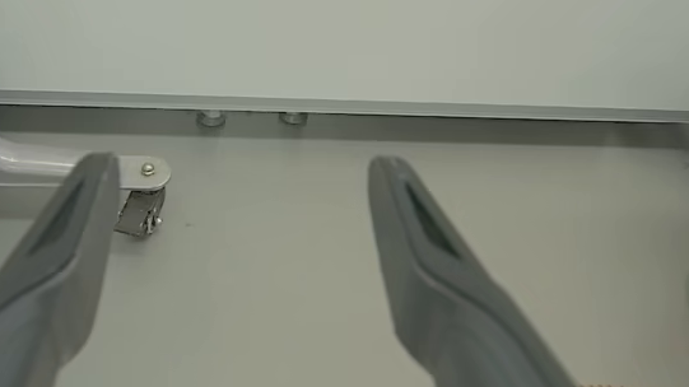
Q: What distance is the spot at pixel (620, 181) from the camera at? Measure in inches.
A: around 34.2 in
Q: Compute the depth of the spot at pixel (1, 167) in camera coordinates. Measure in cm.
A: around 55.0 cm
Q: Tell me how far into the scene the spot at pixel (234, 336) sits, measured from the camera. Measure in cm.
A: around 59.2 cm
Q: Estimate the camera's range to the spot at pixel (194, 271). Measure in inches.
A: around 24.9 in
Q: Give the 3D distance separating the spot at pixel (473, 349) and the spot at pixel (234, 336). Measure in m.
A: around 0.539 m
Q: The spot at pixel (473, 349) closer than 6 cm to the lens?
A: nope
